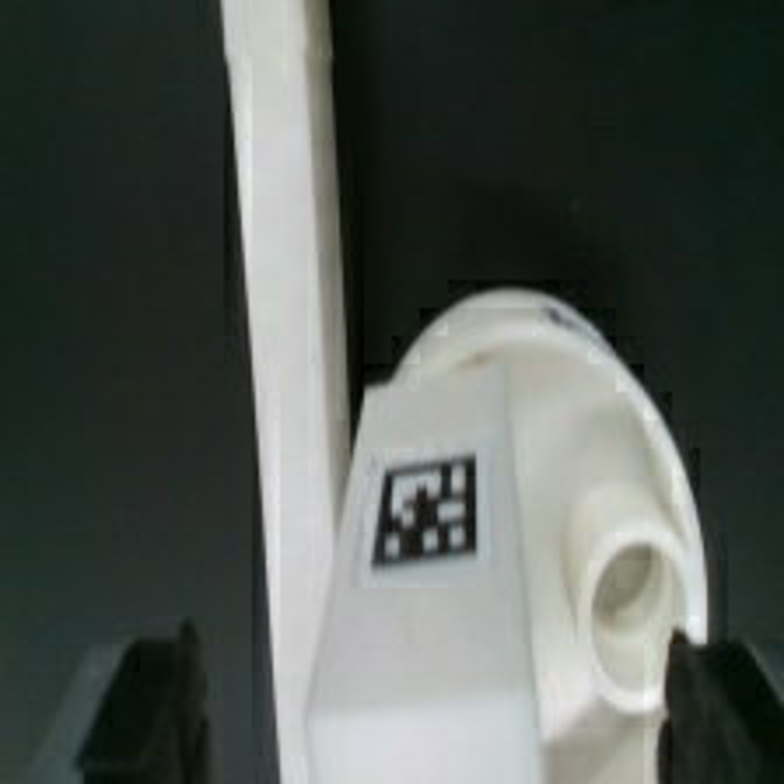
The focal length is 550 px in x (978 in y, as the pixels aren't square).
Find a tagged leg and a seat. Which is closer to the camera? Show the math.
Tagged leg: pixel (425, 554), depth ≈ 10.1 cm
Seat: pixel (554, 386), depth ≈ 16.3 cm
Depths: 10.1 < 16.3
Closer: tagged leg
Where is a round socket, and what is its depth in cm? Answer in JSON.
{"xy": [635, 589], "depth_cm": 17.3}
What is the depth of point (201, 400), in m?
0.190
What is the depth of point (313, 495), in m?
0.157
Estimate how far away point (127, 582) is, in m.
0.204
